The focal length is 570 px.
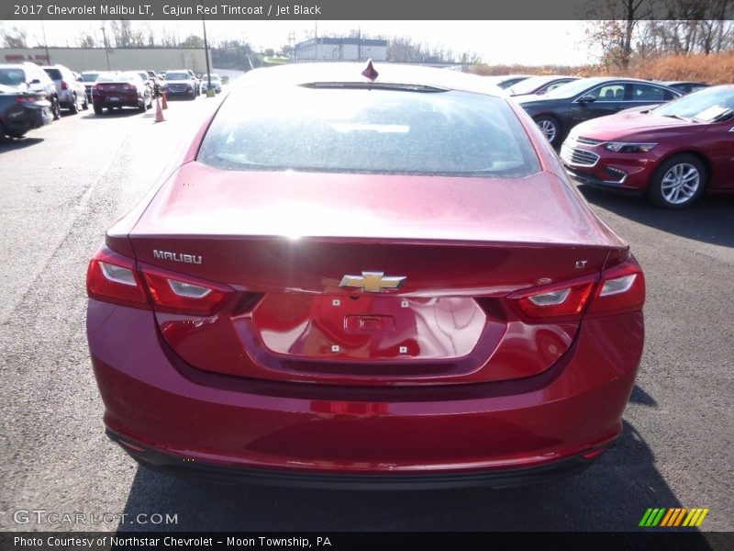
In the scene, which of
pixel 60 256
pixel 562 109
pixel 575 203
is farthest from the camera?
pixel 562 109

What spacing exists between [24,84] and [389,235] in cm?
1513

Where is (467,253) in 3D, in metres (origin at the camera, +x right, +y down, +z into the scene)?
(0.29, -0.06, 1.67)

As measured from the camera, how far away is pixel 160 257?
1.73 metres

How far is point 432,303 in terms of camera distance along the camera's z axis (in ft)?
5.57

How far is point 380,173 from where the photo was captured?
2.20 m

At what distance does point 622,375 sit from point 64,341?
319cm

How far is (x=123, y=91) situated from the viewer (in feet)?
69.2

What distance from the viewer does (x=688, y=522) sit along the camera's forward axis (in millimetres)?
2289

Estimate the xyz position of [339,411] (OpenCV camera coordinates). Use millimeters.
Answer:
(-83, 406, 1709)

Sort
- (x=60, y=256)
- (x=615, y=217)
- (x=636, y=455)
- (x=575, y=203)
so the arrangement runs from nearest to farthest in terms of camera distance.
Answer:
(x=575, y=203) → (x=636, y=455) → (x=60, y=256) → (x=615, y=217)

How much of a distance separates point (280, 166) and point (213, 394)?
0.94m

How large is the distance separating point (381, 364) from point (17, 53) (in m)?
88.2

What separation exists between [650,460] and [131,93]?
2250 cm

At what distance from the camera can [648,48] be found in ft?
110

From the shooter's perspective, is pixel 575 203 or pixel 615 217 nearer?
pixel 575 203

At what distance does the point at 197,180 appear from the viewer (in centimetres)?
214

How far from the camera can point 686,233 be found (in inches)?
257

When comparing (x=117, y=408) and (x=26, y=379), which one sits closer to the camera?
(x=117, y=408)

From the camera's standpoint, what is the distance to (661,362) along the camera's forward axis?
3.54 meters

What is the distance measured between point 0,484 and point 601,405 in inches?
92.7

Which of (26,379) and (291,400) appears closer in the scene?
(291,400)

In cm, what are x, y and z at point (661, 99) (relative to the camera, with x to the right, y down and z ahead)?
(650, -387, 1265)
